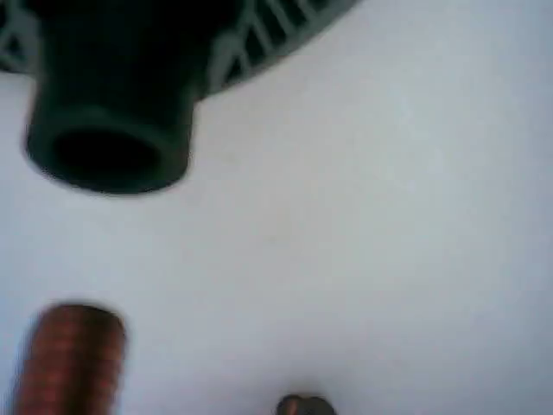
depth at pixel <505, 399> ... 20.8 cm.
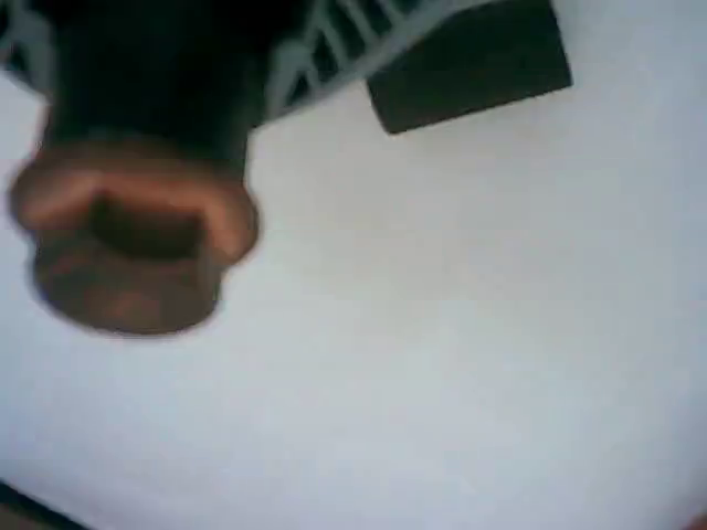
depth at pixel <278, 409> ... 23.5 cm.
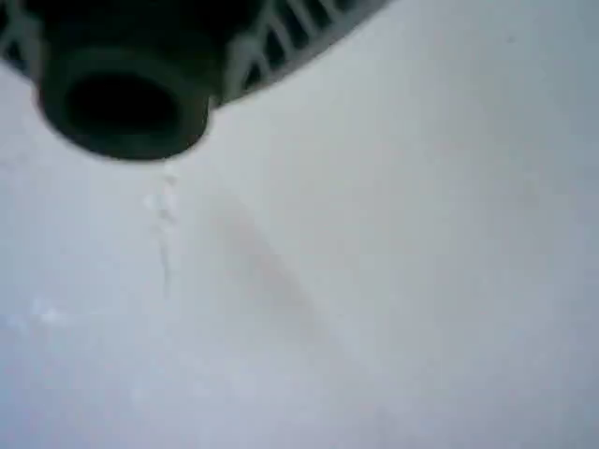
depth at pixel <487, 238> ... 19.6 cm.
